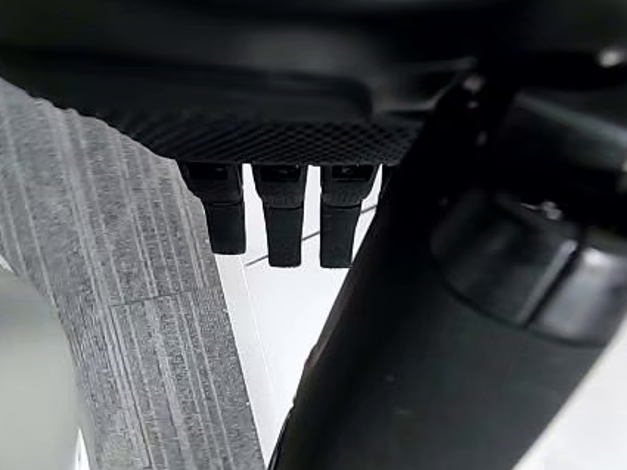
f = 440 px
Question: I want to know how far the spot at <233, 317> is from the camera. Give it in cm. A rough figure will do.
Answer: Approx. 62 centimeters.

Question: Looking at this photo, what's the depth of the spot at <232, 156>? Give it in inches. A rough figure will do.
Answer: Approx. 3 inches.

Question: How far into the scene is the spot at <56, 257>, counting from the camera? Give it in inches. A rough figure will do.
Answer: Approx. 21 inches.

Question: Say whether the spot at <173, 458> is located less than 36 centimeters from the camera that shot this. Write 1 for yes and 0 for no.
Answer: 0

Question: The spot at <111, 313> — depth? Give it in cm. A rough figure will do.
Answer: Approx. 56 centimeters.

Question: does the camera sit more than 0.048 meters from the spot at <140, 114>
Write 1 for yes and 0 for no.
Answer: 1

